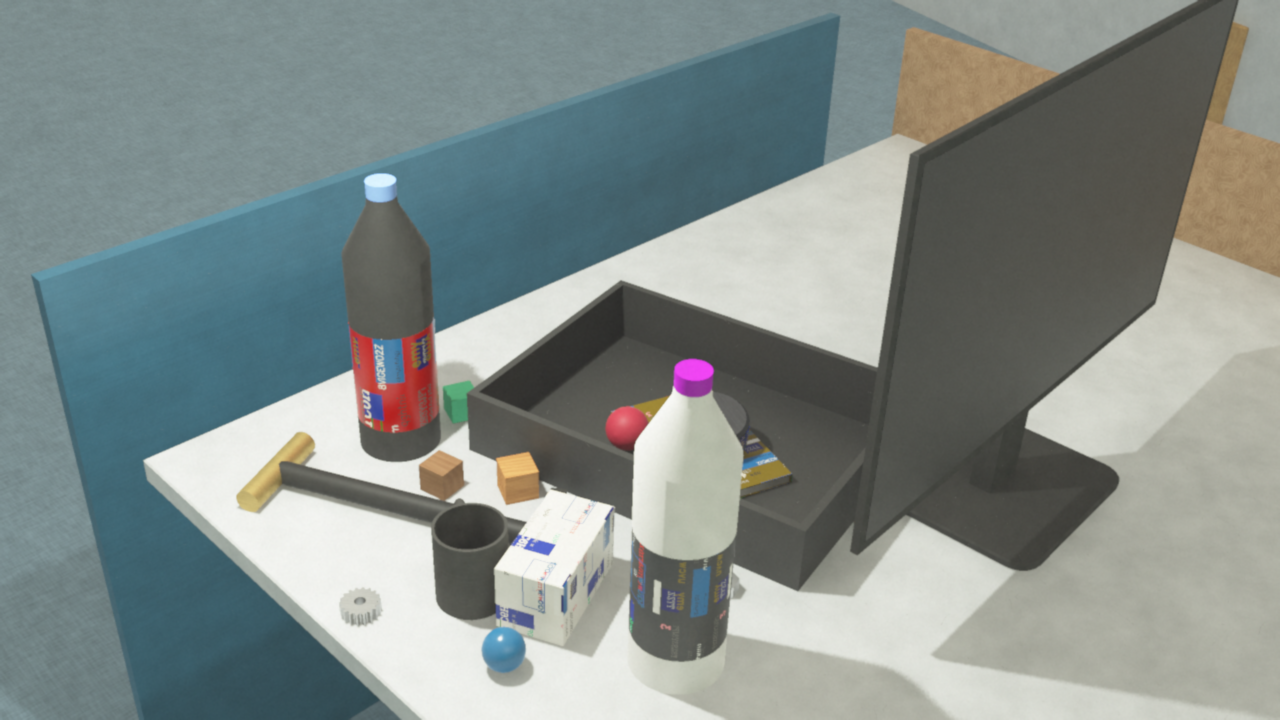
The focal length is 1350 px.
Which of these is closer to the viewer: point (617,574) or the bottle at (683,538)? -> Pretty sure it's the bottle at (683,538).
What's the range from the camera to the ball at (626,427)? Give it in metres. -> Around 1.43 metres.
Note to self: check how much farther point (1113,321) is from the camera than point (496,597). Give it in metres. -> Close to 0.25 metres.
